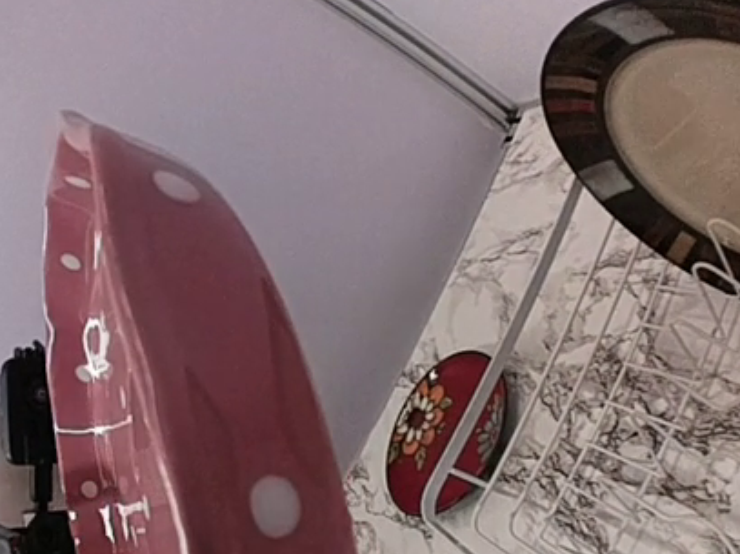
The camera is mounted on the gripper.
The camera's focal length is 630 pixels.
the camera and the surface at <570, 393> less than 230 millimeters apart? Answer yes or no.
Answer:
No.
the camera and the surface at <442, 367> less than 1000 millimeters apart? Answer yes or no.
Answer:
Yes.
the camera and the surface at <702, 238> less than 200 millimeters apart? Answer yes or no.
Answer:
No.
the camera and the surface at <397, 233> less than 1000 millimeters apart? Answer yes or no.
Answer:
Yes.
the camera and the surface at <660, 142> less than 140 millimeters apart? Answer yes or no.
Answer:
No.
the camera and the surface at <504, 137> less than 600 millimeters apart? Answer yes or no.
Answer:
No.
